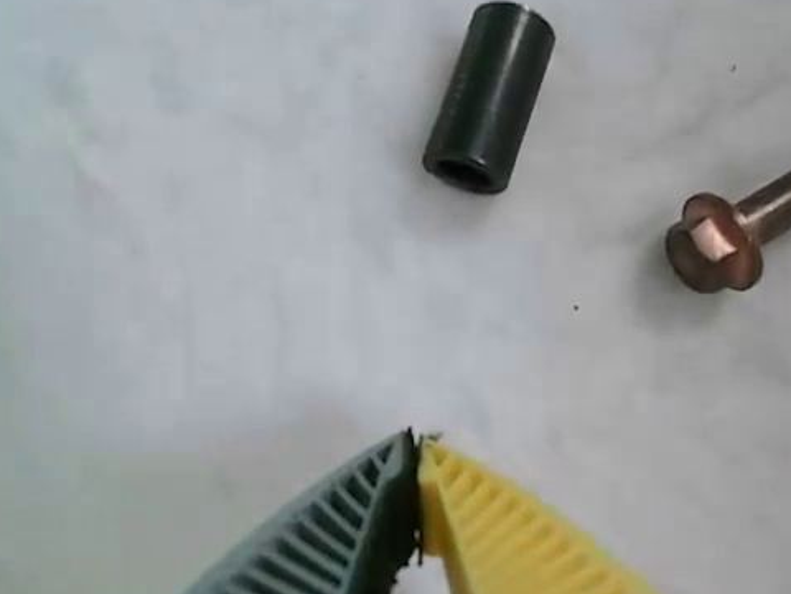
Depth reading at the loose sleeve? A rough figure will do.

6 in.

Is the loose sleeve's width bigger than 2 in?

Nope.

distance the desk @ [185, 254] and the loose sleeve @ [491, 96]
A rough figure will do.

3 in.

